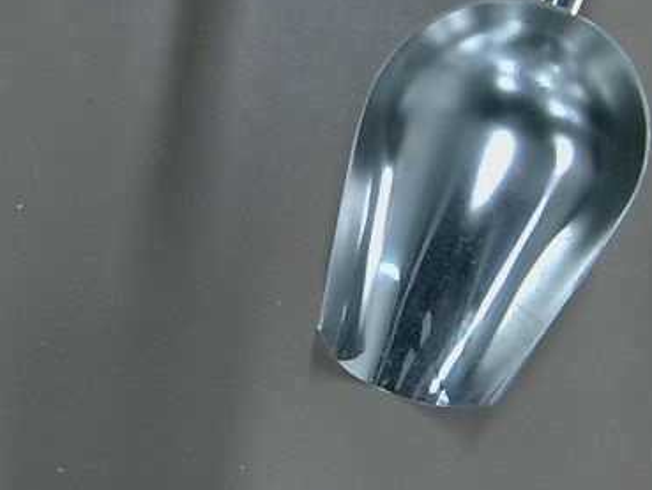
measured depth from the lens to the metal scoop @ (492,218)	297 millimeters.
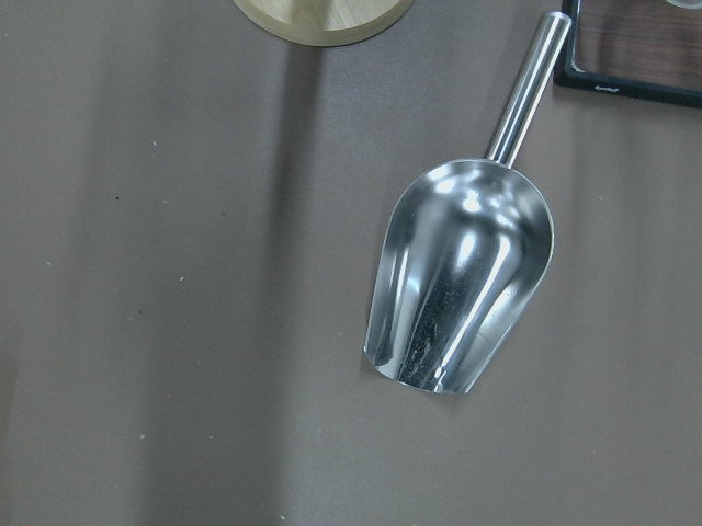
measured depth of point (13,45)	339 millimeters.
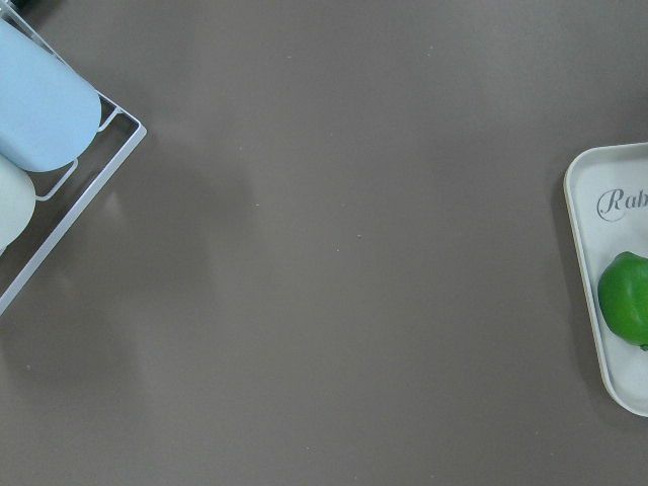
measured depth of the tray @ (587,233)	397 millimeters.
